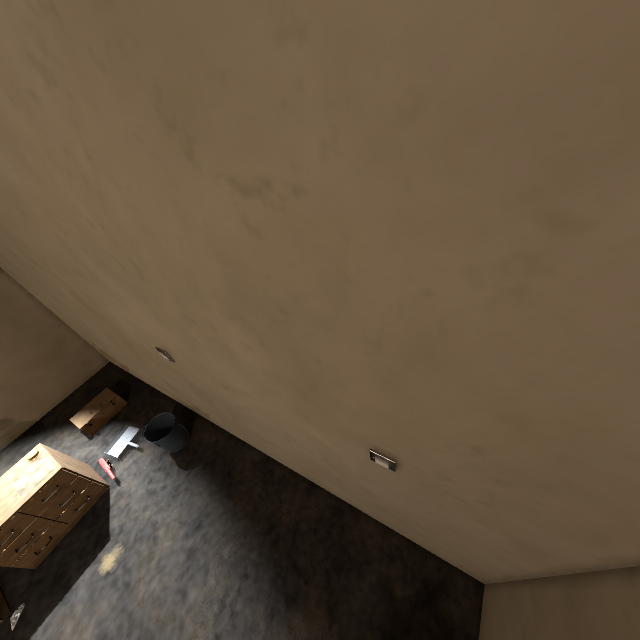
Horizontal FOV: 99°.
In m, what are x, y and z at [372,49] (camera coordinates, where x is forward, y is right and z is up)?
(0.223, 0.043, 0.224)

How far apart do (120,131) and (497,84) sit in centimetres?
52.8

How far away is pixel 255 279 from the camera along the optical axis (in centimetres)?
53.5

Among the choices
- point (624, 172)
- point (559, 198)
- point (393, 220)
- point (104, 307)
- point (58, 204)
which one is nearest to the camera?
point (624, 172)

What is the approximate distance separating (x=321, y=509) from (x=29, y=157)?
2.098m

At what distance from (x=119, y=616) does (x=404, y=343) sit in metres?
2.384

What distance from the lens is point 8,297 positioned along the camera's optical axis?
229.5 centimetres

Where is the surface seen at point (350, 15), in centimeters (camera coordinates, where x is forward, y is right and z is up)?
(21.6, 2.4, 24.4)

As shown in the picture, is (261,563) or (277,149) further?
(261,563)

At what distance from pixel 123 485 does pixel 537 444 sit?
270.4 centimetres

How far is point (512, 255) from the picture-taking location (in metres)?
0.278

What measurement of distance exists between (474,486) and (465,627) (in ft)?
4.258

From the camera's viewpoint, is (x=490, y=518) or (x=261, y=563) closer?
(x=490, y=518)

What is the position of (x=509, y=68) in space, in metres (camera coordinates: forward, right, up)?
(0.195, 0.137, 0.181)

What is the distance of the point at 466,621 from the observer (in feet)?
4.383

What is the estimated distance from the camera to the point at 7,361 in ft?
7.814

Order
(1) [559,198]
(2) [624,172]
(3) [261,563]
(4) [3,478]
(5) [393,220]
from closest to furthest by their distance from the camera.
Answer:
(2) [624,172], (1) [559,198], (5) [393,220], (3) [261,563], (4) [3,478]

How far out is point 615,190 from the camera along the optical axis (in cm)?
21.0

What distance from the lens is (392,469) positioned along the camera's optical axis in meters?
0.868

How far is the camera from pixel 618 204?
0.704 feet

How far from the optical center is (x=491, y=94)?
0.208 metres

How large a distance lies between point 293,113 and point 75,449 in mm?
3265

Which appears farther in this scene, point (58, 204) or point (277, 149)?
point (58, 204)
